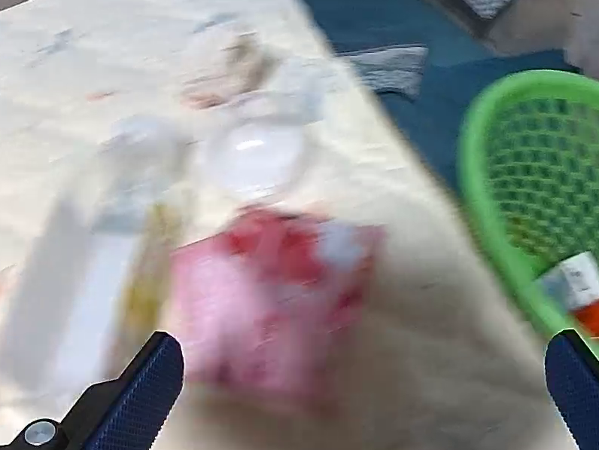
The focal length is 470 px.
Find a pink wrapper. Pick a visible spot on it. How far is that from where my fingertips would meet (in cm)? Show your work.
Where the fingertips would meet: pixel (359, 328), depth ≈ 13.1 cm
Pink wrapper: pixel (272, 305), depth ≈ 16.3 cm
Ahead = object depth - fingertip depth = 16.3 - 13.1 = 3.2 cm
Right of the fingertips ≈ -3.1 cm
Down from the fingertips ≈ 0.1 cm
Total distance = √(ahead² + right² + down²) = √(3.2² + (-3.1)² + 0.1²) = 4.5 cm
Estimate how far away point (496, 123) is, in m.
0.337
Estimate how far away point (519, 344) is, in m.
0.218
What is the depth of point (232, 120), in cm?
28.6
